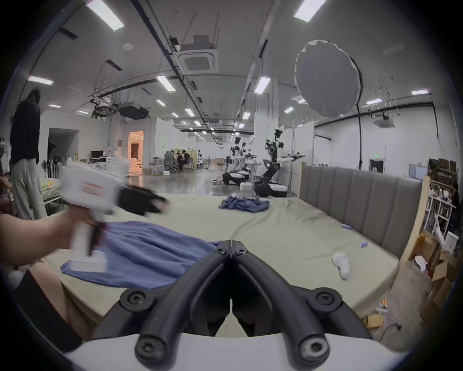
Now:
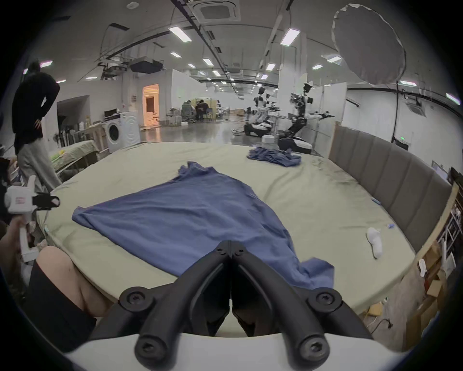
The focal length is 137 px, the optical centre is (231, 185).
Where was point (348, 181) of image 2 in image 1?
[316, 216]
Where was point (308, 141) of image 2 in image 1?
[284, 183]
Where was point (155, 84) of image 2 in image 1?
[141, 130]
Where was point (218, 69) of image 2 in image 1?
[199, 119]
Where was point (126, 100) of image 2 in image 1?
[112, 143]
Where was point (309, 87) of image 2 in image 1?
[280, 132]
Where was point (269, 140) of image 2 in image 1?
[247, 187]
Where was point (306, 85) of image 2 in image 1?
[277, 130]
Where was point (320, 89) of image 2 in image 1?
[291, 132]
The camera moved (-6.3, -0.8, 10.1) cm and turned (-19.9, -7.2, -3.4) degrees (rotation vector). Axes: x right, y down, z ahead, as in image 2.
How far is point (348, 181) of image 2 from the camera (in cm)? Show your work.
In image 1: (316, 216)
Lens distortion: too large to triangulate
Estimated depth ≈ 67.4 cm
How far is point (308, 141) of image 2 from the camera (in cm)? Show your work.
In image 1: (284, 183)
Lens distortion: too large to triangulate
Estimated depth ≈ 344.7 cm
